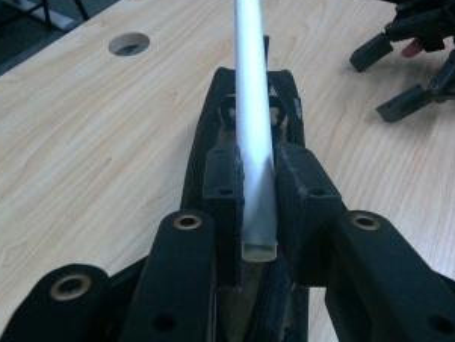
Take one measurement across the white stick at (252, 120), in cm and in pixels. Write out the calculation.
True span ≈ 1.2 cm
Edges: (236, 121), (270, 119)
Span in the image = √((270 − 236)² + (121 − 119)²) = 34 px
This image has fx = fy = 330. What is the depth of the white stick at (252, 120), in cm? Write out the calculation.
Depth = focal length × true span / span in the image = 330 × 1.2 / 34 = 11.6 cm
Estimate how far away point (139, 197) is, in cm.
26.4
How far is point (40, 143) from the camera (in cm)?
30.1
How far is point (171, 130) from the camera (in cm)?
30.6
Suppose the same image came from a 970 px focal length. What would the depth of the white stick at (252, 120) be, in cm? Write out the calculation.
Depth = focal length × true span / span in the image = 970 × 1.2 / 34 = 34.2 cm
